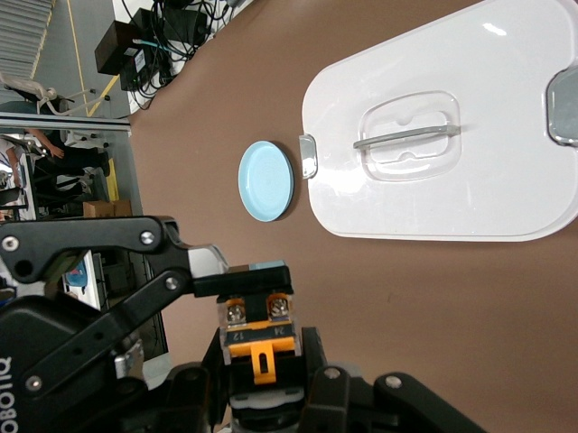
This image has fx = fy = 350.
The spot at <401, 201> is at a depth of 0.422 metres.
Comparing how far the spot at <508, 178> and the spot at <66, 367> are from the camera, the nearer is the spot at <66, 367>.
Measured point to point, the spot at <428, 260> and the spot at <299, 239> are 0.289 metres apart.
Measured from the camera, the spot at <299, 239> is 0.764 metres away.
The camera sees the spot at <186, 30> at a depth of 0.958 metres.
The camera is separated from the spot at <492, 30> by 0.331 metres.
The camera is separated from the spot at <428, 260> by 0.560 metres.
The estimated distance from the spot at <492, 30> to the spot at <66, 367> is 0.413 metres.
